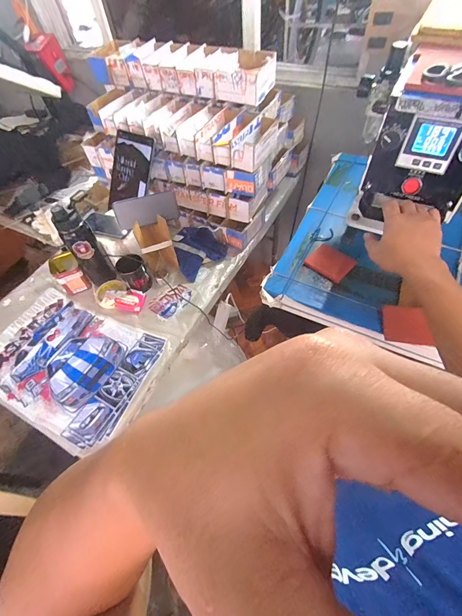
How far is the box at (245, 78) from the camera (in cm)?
92.3
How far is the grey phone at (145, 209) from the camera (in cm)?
83.3
